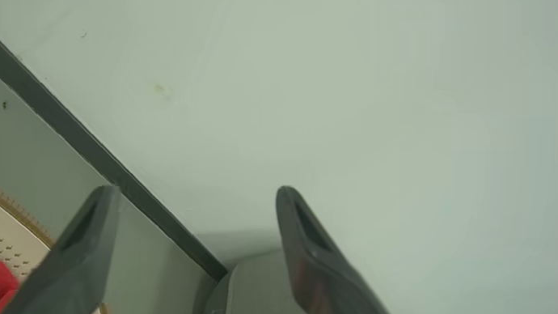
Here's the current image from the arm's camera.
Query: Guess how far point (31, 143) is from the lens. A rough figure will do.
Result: About 55 centimetres.
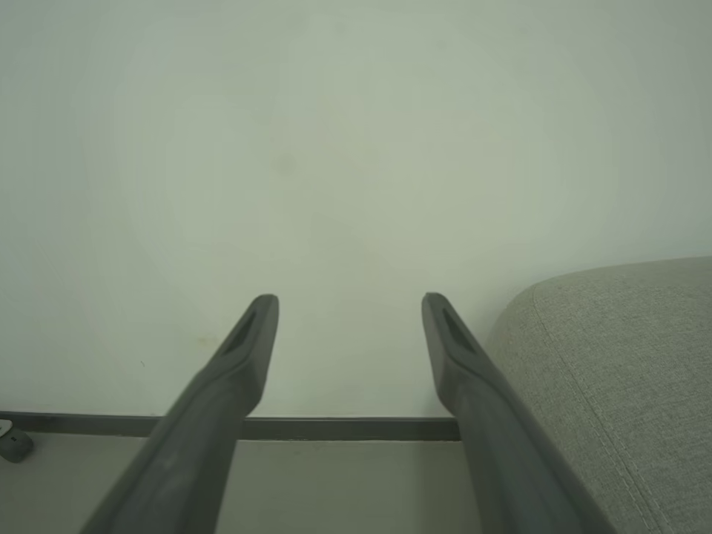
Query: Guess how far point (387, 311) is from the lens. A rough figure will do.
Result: About 47 centimetres.
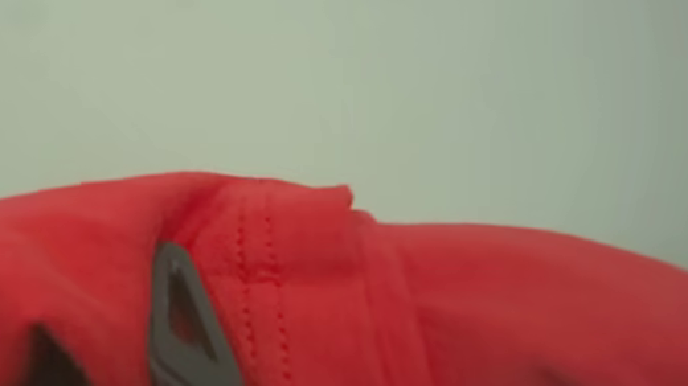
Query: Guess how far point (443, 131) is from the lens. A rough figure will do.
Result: About 58 centimetres.
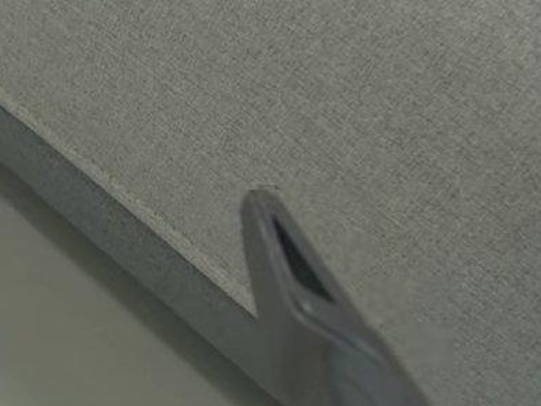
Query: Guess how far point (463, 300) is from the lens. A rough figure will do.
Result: About 31 centimetres.
